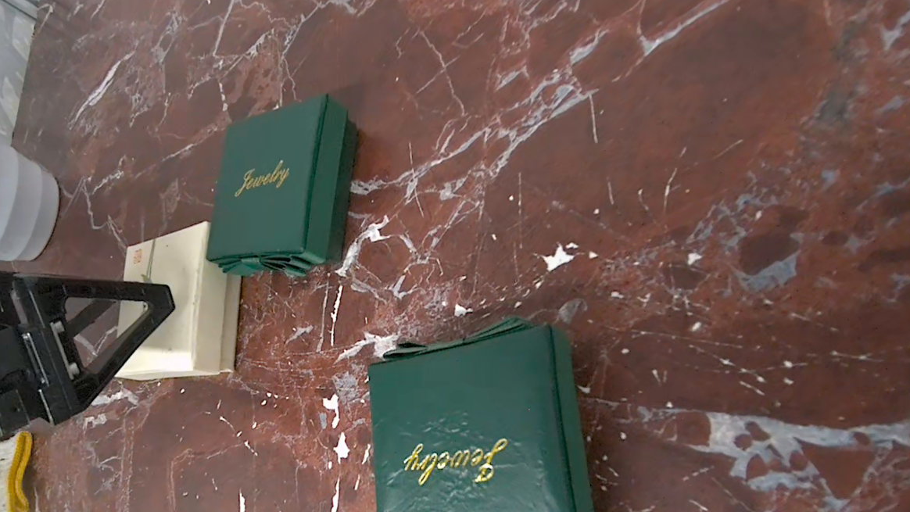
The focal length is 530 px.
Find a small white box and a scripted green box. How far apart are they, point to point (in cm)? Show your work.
Small white box: at (188, 348), depth ~ 32.2 cm
Scripted green box: at (480, 452), depth ~ 20.0 cm
Offset across the image ~ 15.7 cm
Depth offset = 32.2 - 20.0 = 12.2 cm
Total distance = sqrt(offset across the image**2 + depth offset**2) = sqrt(15.7**2 + 12.2**2) = 19.9 cm
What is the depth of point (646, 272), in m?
0.21
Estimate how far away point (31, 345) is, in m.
0.25
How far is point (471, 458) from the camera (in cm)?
20.1
